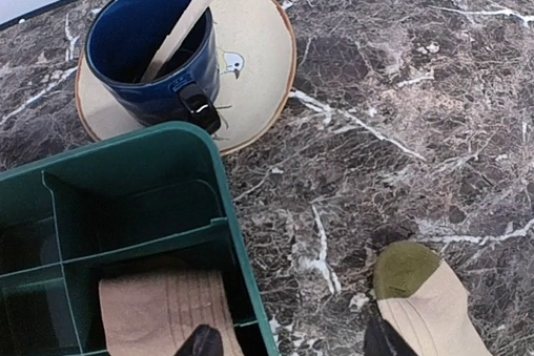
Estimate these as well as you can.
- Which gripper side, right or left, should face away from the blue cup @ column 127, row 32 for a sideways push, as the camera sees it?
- right
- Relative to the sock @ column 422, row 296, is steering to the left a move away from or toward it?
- away from
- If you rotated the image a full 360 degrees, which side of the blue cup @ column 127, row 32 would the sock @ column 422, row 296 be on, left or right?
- right
